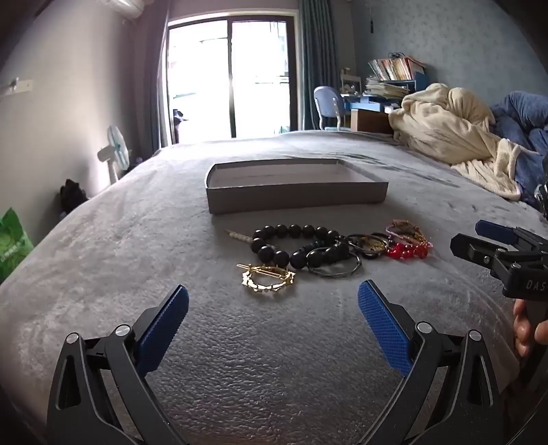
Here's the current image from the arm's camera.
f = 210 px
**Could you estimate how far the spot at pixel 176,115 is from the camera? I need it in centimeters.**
246.3 centimeters.

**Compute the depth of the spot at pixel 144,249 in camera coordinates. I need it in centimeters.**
20.1 centimeters.

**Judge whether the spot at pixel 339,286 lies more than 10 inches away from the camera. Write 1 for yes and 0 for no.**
0

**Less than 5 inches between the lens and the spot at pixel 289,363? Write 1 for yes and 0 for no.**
1

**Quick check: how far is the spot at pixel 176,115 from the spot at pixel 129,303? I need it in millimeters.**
3113 millimeters.

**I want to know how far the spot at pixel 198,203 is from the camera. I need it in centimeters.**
32.5 centimeters.

